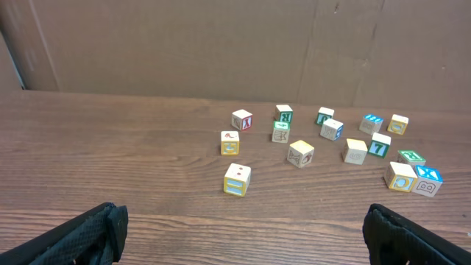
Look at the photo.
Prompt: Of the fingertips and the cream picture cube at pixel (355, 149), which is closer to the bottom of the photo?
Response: The fingertips are nearer the bottom of the photo than the cream picture cube at pixel (355, 149).

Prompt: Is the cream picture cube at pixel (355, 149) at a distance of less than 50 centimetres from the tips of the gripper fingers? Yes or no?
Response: Yes.

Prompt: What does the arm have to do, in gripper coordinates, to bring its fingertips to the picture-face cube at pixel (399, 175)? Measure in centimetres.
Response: The TCP reaches the picture-face cube at pixel (399, 175) after a tool-frame translation of 23.9 centimetres right, 13.5 centimetres down and 21.3 centimetres forward.

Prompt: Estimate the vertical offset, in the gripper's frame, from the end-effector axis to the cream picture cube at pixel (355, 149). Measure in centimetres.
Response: Go 12.7 centimetres down.

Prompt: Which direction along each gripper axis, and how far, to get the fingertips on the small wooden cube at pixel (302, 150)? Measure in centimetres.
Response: Go 10.5 centimetres right, 12.2 centimetres down and 26.1 centimetres forward.

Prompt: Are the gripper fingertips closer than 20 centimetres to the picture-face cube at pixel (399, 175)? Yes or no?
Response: No.

